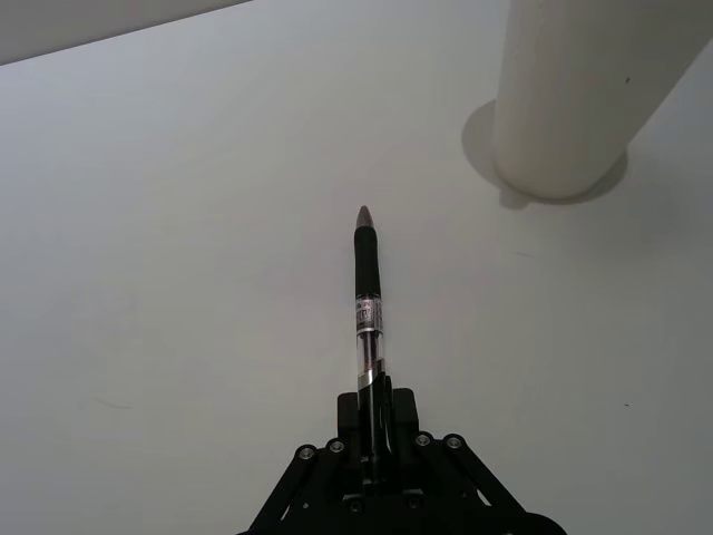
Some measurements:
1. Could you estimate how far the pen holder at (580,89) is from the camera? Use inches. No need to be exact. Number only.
7
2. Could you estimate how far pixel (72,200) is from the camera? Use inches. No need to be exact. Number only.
9
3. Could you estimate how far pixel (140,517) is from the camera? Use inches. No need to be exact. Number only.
6
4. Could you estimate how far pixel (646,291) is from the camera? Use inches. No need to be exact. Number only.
8
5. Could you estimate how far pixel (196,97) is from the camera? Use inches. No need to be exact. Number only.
11
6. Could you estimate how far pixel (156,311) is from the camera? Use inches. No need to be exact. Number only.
8
